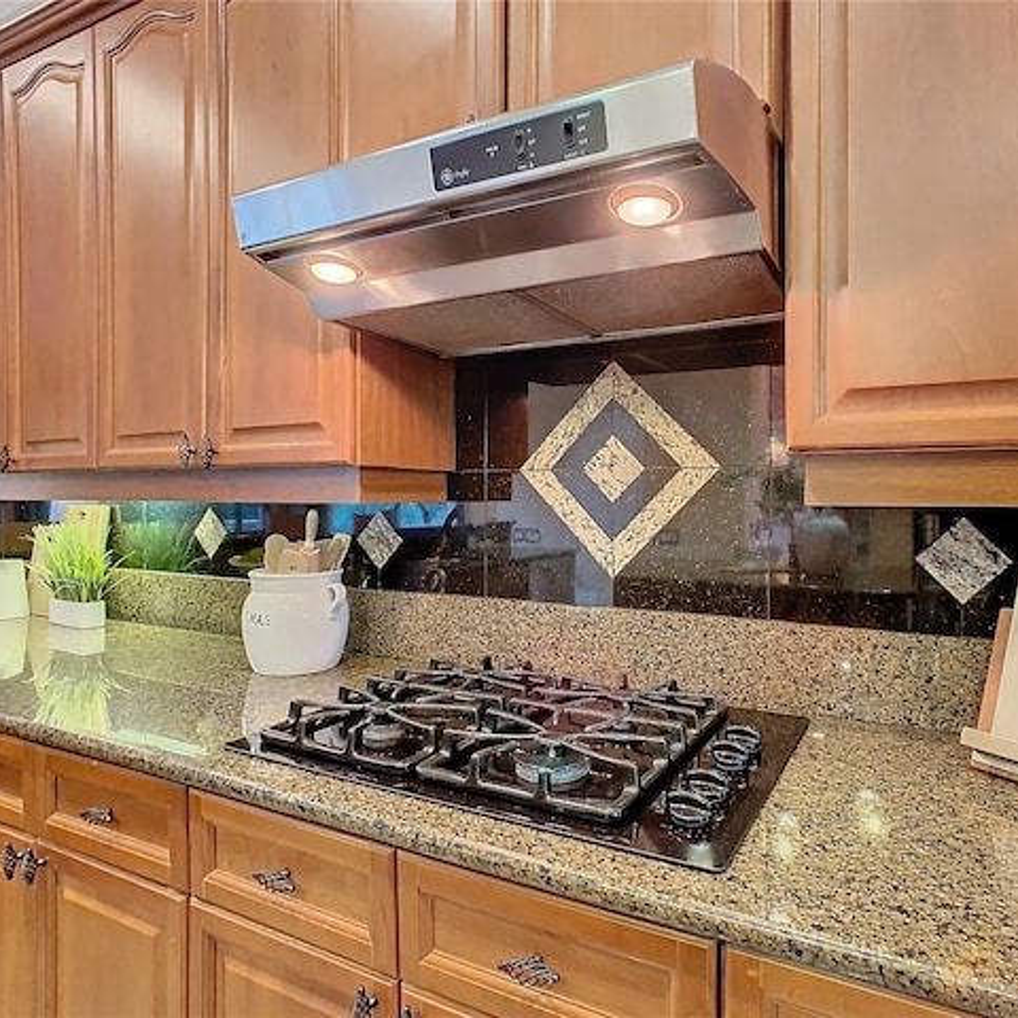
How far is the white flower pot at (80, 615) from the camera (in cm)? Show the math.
Opposite edges: (47, 612), (106, 615)
True size ≈ 17.0 cm
Size in the image = √((106 - 47)² + (615 - 612)²) = 59 px
Focal length ≈ 740 px
Distance from the camera = focal length · true size / size in the image = 740 · 17.0 / 59 = 213.2 cm
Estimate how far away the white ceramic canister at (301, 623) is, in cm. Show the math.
Opposite edges: (240, 621), (350, 621)
True size ≈ 23.7 cm
Size in the image = 350 - 240 = 110 px
Distance from the camera = focal length · true size / size in the image = 740 · 23.7 / 110 = 159.4 cm
